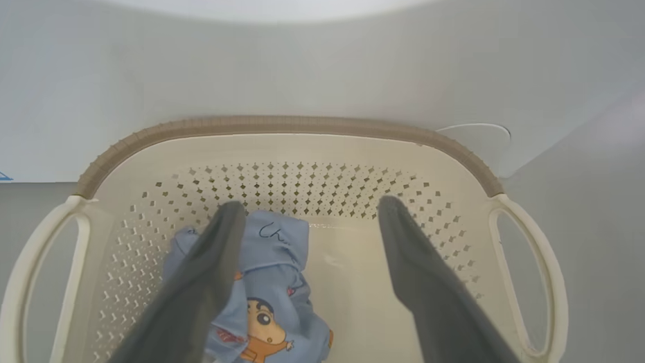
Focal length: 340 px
- Given pixel x=239, y=183 and pixel x=264, y=129, return the one farther from the camera. Answer in JSON.
- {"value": "pixel x=239, y=183"}
- How much farther away does pixel x=157, y=239 sit than pixel x=154, y=151? [cm] Answer in JSON.
- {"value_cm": 4.5}
- Any idea how far pixel x=264, y=129 is from pixel x=465, y=106? [cm] Answer in JSON.
- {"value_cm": 15.8}
- Which lies at the greater depth: pixel x=465, y=106 or pixel x=316, y=289? Answer in JSON.
- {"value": "pixel x=316, y=289"}
- How far is pixel x=316, y=289 away from pixel x=274, y=197? [cm] Answer in JSON.
- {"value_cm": 10.5}
